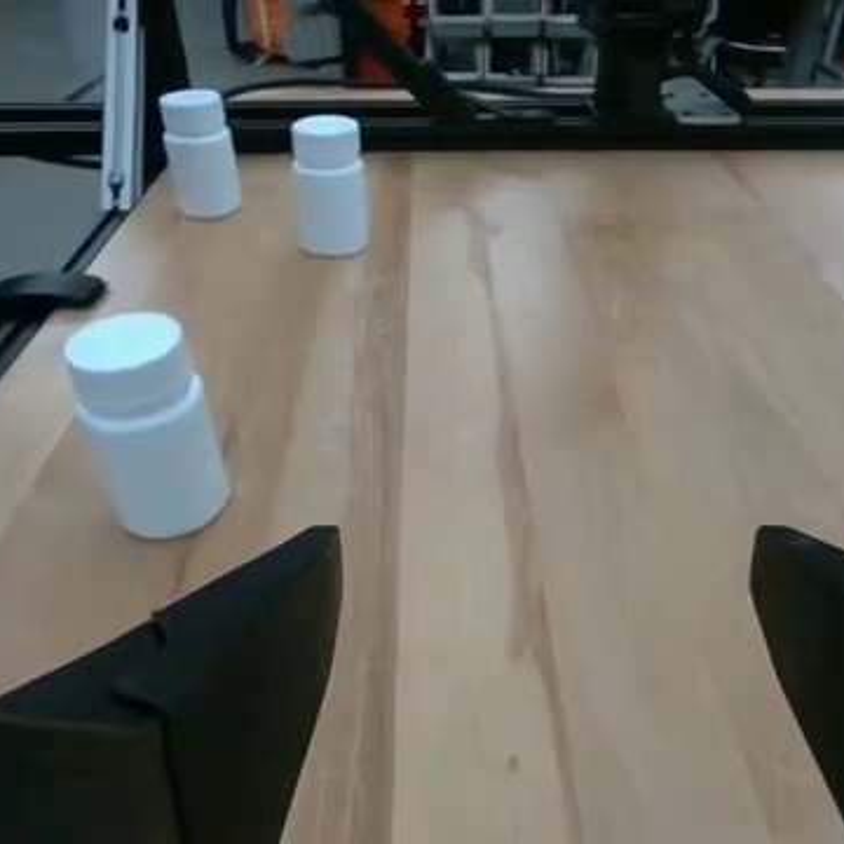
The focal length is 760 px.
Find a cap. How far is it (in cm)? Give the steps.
Location: (322, 137)
Endpoints: (294, 141), (359, 141)
Apparent size = 359 - 294 = 65 px
True size: about 3.5 cm
Distance from the camera = focal length * true size / apparent size = 760 * 3.5 / 65 = 40.9 cm
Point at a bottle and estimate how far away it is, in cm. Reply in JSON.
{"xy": [134, 383], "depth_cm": 23.1}
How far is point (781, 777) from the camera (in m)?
0.20
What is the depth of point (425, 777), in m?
0.20
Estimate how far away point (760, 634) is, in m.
0.24
